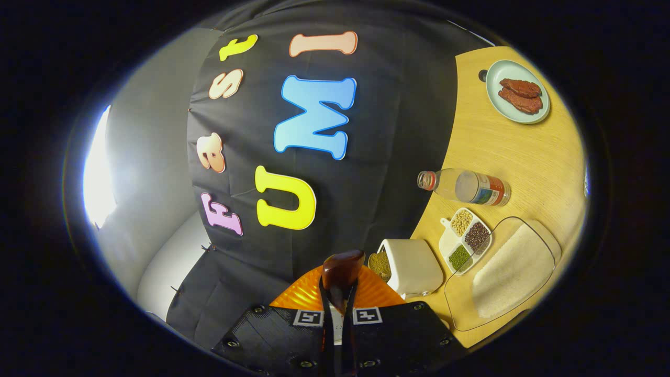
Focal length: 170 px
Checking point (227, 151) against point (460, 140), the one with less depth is point (460, 140).
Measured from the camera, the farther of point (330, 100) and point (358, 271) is point (330, 100).
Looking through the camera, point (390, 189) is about 63.5 cm away.
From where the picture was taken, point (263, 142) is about 64.0 cm away.
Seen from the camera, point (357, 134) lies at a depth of 56.9 cm.
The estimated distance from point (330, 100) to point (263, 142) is 34.0 cm.
